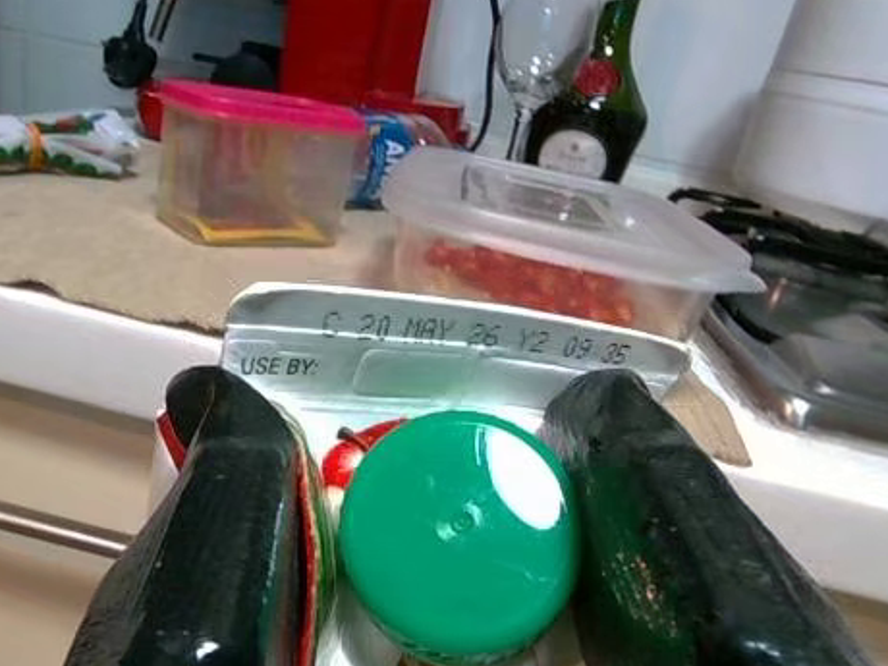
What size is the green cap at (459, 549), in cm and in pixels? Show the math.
True size ≈ 2.7 cm
Edges: (436, 413), (478, 662)
Apparent size = √((478 − 436)² + (662 − 413)²) = 253 px
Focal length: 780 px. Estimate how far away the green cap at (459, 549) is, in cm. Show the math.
Distance from the camera = focal length × true size ÷ apparent size = 780 × 2.7 ÷ 253 = 8.3 cm
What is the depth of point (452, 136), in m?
0.602
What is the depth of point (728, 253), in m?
0.277
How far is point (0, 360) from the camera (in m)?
0.273
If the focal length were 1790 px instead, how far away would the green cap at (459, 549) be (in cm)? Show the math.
Distance from the camera = focal length × true size ÷ apparent size = 1790 × 2.7 ÷ 253 = 19.1 cm
